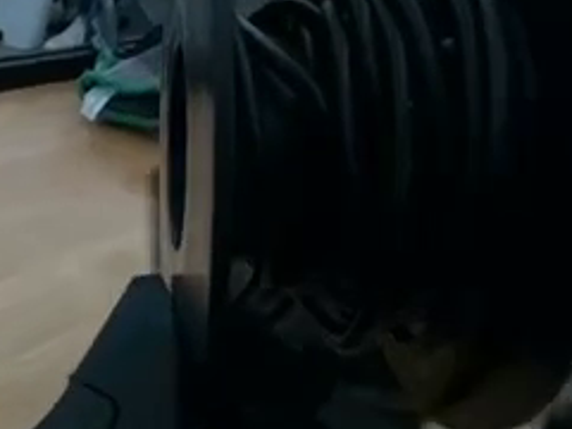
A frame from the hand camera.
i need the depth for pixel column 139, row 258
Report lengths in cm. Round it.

~38 centimeters

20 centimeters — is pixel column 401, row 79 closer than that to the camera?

yep

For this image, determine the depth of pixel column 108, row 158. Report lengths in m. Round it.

~0.47 meters

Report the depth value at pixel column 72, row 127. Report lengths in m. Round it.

~0.49 meters

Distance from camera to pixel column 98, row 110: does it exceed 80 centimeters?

nope

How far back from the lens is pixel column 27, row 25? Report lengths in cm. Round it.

~269 centimeters

